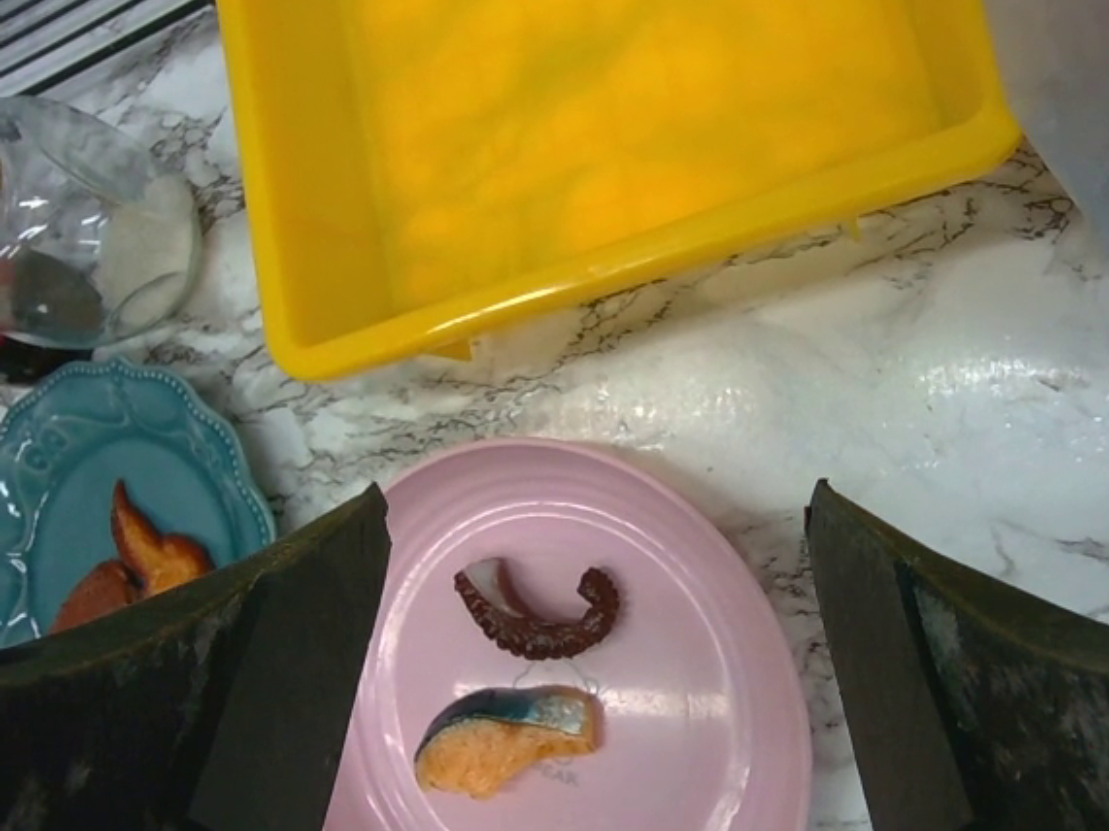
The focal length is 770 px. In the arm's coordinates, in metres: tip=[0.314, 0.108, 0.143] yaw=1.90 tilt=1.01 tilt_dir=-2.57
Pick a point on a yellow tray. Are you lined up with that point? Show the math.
Yellow tray: at (494, 134)
Spot straight below the gripper: (738, 500)
Offset right in the picture ≈ -0.094 m
Offset up in the picture ≈ 0.147 m
Picture right, in the arm's axes = (cos(yaw), sin(yaw)) = (cos(1.90), sin(1.90)) = (-0.323, 0.946)
Picture up, in the arm's axes = (-sin(yaw), cos(yaw)) = (-0.946, -0.323)
Move = offset right * picture right + offset up * picture up = -0.094 * (-0.323, 0.946) + 0.147 * (-0.946, -0.323) = (-0.109, -0.136) m
Target = tip + move = (0.314, 0.108) + (-0.109, -0.136) = (0.205, -0.028) m
Length of the move = sqrt((-0.109)^2 + (-0.136)^2) = 0.174 m
Lined up (within 0.02 m)? 0.174 >= 0.02, so no
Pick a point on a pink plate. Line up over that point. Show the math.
Pink plate: at (696, 781)
Spot straight below the gripper: (738, 500)
Offset right in the picture ≈ -0.017 m
Offset up in the picture ≈ -0.098 m
Picture right, in the arm's axes = (cos(yaw), sin(yaw)) = (cos(1.90), sin(1.90)) = (-0.323, 0.946)
Picture up, in the arm's axes = (-sin(yaw), cos(yaw)) = (-0.946, -0.323)
Move = offset right * picture right + offset up * picture up = -0.017 * (-0.323, 0.946) + (-0.098) * (-0.946, -0.323) = (0.098, 0.016) m
Target = tip + move = (0.314, 0.108) + (0.098, 0.016) = (0.412, 0.124) m
Length of the move = sqrt(0.098^2 + 0.016^2) = 0.099 m
Lined up before moving (within 0.02 m)? 0.099 >= 0.02, so no
